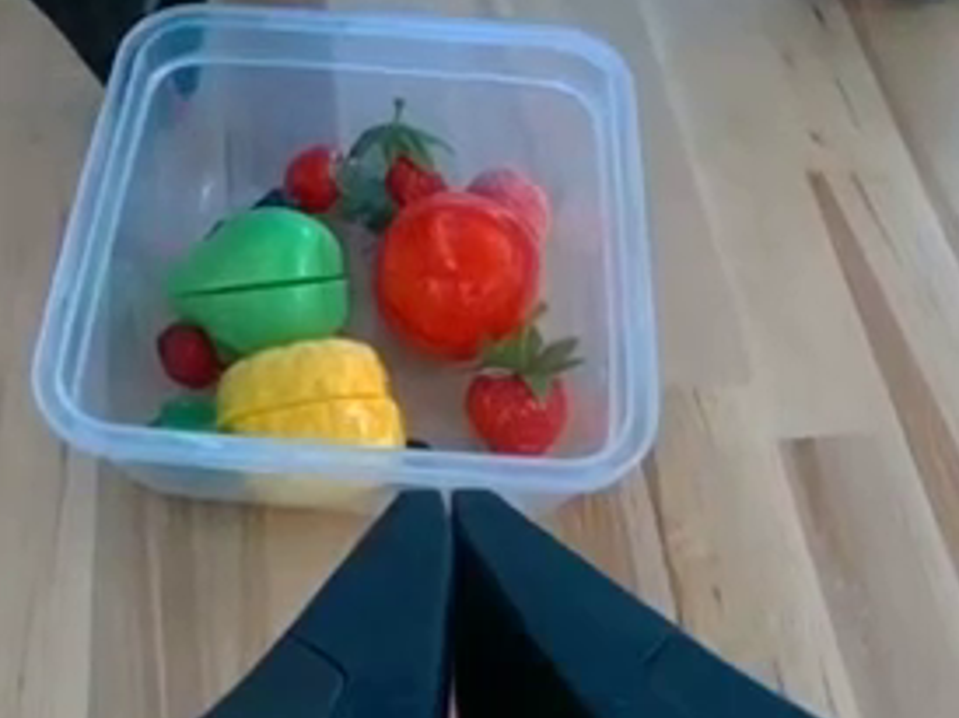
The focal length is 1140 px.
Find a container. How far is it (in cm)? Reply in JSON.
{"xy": [246, 82], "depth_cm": 39.8}
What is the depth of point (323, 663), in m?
0.071
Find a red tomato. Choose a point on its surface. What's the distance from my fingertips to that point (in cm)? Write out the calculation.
Where the fingertips would meet: pixel (452, 538), depth: about 10.9 cm
Red tomato: pixel (456, 257), depth: about 36.1 cm
Ahead = object depth - fingertip depth = 36.1 - 10.9 = 25.2 cm
Right of the fingertips: about 2.6 cm
Down from the fingertips: about -4.6 cm
Straight-line distance = sqrt(ahead^2 + right^2 + down^2) = sqrt(25.2^2 + 2.6^2 + (-4.6)^2) = 25.7 cm
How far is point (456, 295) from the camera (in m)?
0.361
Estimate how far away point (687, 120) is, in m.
0.451
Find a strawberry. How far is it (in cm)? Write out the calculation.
Pixel: (519, 397)
Opposite edges: (473, 379), (569, 398)
Size in pixels = sqrt((569 - 473)^2 + (398 - 379)^2) = 98 px
Actual size: about 3.1 cm
Depth = focal length * actual size / size in pixels = 1140 * 3.1 / 98 = 36.1 cm
